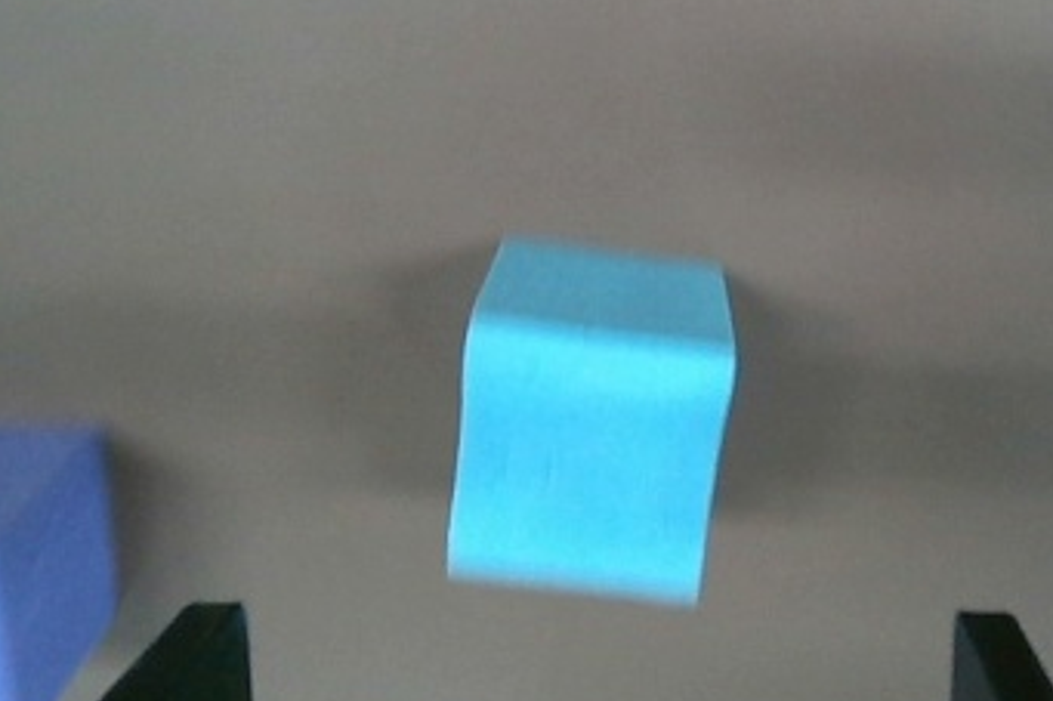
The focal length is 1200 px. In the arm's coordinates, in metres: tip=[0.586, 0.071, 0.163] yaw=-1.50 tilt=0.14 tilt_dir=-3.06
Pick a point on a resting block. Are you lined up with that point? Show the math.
Resting block: pixel (597, 353)
Where the gripper would land: (635, 354)
Error right in the image ≈ -0.008 m
Error up in the image ≈ 0.001 m
Image right, in the arm's axes = (cos(yaw), sin(yaw)) = (cos(-1.50), sin(-1.50)) = (0.071, -0.997)
Image up, in the arm's axes = (-sin(yaw), cos(yaw)) = (0.997, 0.071)
Move = error right · image right + error up · image up = -0.008 · (0.071, -0.997) + 0.001 · (0.997, 0.071) = (0.000, 0.008) m
New position = tip + move = (0.586, 0.071) + (0.000, 0.008) = (0.586, 0.079) m
Length of the move = √(0.000² + 0.008²) = 0.008 m
Lined up (within 0.02 m)? 0.008 < 0.02, so yes
